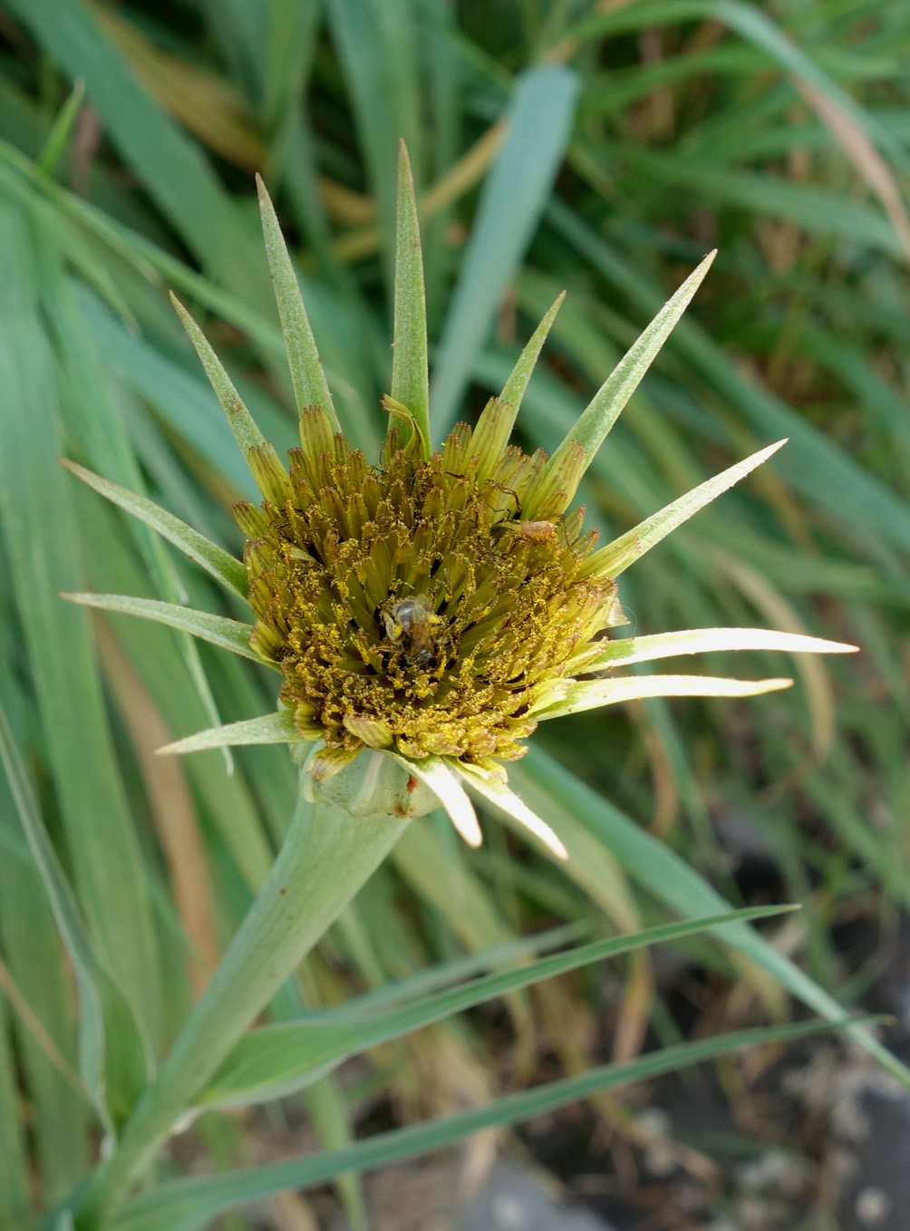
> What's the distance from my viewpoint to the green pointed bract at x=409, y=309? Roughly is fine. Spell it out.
One hundred thirty-two millimetres.
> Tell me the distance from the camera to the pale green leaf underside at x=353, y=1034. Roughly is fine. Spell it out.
One hundred fifty-five millimetres.
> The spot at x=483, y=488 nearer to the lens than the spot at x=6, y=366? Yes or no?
Yes.
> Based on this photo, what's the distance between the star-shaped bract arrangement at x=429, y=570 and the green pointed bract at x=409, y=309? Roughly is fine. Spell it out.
Twenty-five millimetres.
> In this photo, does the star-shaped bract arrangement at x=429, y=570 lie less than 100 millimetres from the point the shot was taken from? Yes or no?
No.
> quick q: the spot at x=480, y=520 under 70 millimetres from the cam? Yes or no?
No.
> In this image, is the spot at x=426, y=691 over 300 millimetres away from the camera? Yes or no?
No.
